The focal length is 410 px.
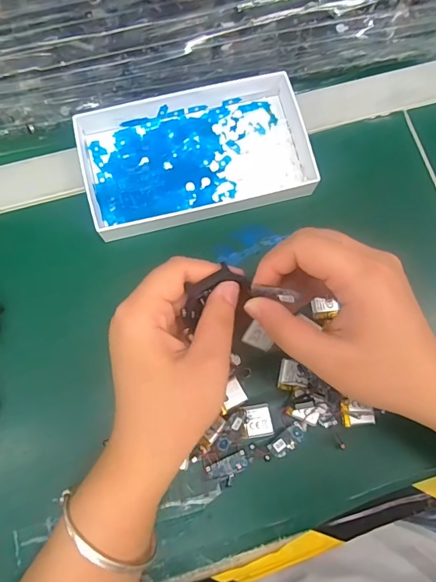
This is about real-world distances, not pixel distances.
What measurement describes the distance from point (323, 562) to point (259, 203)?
31.8 cm

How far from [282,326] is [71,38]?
253mm

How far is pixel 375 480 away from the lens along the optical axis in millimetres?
370

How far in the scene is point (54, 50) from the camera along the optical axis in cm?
29.7

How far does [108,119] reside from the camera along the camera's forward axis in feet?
1.116

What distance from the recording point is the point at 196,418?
21.4 centimetres

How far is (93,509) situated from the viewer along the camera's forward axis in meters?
0.214

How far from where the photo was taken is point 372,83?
375 millimetres

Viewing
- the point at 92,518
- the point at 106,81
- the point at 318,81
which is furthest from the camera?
the point at 318,81

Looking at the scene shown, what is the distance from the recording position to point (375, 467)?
0.371 metres

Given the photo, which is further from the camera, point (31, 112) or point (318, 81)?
point (318, 81)

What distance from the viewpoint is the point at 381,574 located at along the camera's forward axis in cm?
35.8

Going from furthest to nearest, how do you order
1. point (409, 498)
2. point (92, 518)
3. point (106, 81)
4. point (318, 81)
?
point (318, 81) > point (106, 81) > point (409, 498) > point (92, 518)

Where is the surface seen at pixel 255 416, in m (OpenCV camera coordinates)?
(0.027, 0.090, 0.296)

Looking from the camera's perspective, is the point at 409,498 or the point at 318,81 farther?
the point at 318,81

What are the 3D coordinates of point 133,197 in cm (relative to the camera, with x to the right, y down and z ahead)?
(-6.8, -7.5, 33.3)

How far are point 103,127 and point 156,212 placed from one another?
86mm

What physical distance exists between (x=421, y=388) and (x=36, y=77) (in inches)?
13.15

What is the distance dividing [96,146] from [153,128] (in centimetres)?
5.0

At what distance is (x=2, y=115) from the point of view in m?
0.334

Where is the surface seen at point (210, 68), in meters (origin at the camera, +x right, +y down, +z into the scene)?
(-0.006, -0.182, 0.338)

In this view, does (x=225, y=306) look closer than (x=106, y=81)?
Yes

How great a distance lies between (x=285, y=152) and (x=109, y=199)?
149 millimetres
